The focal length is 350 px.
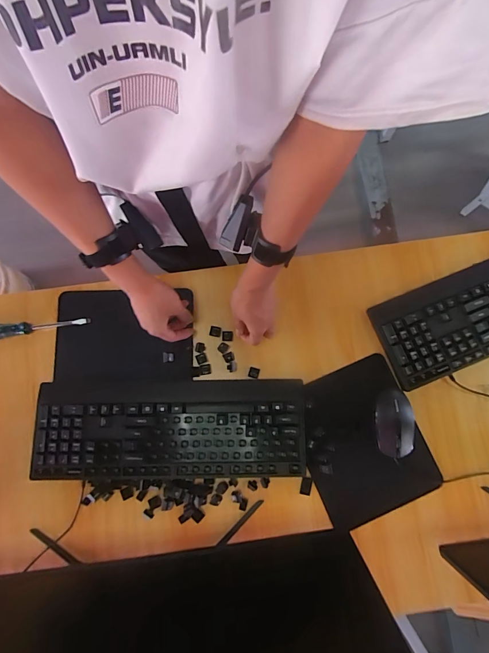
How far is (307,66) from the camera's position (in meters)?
0.23

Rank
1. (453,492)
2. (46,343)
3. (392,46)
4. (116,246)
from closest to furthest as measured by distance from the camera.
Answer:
(392,46)
(116,246)
(453,492)
(46,343)

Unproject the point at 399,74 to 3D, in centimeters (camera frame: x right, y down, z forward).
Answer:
(11.5, -18.7, 24.6)

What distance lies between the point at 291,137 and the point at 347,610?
0.90 m

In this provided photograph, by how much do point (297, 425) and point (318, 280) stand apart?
251 millimetres

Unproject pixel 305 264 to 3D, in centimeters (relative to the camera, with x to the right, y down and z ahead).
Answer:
(11.1, -11.3, 61.8)

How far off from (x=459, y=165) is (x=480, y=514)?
4.419 feet

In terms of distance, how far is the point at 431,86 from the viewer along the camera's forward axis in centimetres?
24.6

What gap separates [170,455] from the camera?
580 millimetres

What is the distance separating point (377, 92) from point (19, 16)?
0.777ft

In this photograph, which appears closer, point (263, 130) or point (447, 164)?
point (263, 130)

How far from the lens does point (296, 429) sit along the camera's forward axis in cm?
57.0

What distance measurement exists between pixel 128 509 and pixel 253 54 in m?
0.63

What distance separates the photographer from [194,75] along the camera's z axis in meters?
0.23

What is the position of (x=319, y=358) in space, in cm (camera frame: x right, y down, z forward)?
(13.0, 5.3, 59.3)

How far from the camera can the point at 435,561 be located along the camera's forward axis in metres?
0.55

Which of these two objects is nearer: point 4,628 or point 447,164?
point 4,628

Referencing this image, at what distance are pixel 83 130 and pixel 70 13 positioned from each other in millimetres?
71

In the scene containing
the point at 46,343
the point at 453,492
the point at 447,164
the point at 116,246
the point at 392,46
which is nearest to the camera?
the point at 392,46

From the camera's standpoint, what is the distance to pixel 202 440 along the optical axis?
0.58 meters

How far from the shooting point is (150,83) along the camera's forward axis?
256mm

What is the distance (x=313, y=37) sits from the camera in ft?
0.69
